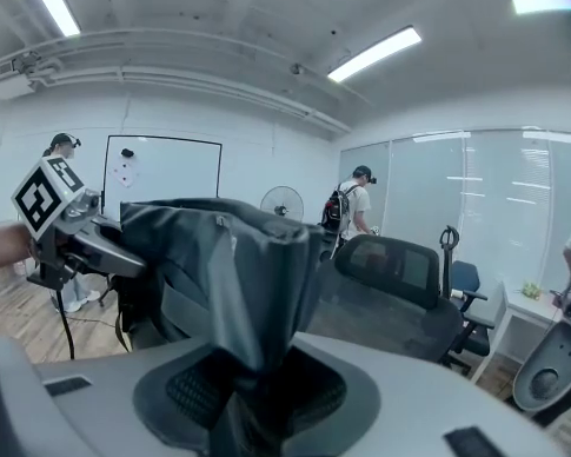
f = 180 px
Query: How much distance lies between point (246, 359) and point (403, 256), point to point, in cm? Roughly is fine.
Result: about 63 cm
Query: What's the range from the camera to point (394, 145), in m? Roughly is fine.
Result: about 2.62 m
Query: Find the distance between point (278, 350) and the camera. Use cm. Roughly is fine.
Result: about 8 cm
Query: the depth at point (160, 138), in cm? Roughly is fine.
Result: about 146 cm
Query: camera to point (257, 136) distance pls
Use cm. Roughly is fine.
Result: about 298 cm
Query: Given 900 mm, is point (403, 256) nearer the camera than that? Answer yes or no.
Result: yes
